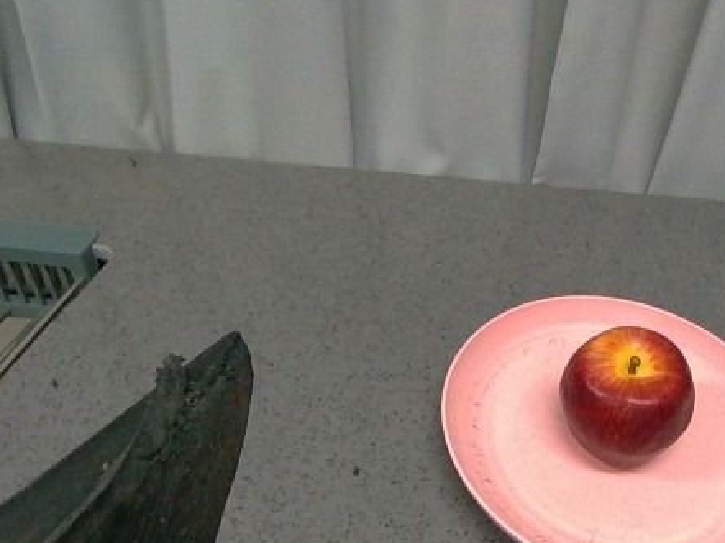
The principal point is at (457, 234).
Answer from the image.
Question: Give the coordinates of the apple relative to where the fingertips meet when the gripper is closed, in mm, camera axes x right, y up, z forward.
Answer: [89, -70, 277]

